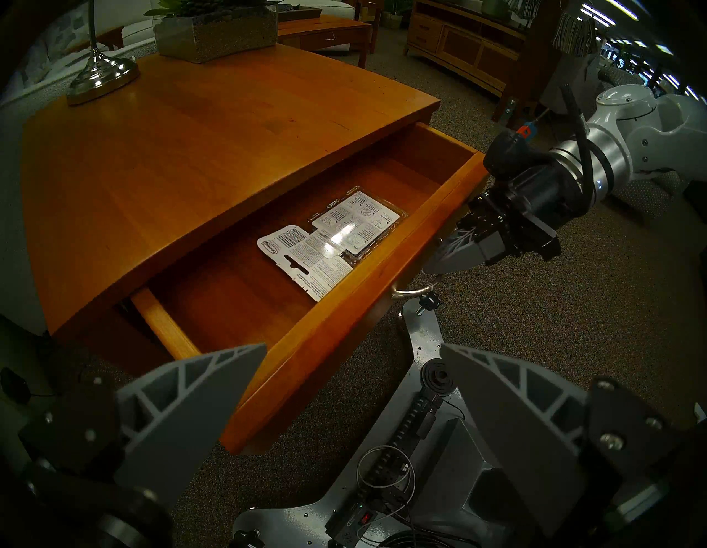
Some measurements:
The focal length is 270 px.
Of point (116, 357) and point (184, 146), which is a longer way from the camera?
Point (184, 146).
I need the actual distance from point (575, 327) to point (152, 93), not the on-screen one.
1402 mm.
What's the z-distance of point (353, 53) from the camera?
2446 mm.
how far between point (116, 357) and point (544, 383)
290 mm.
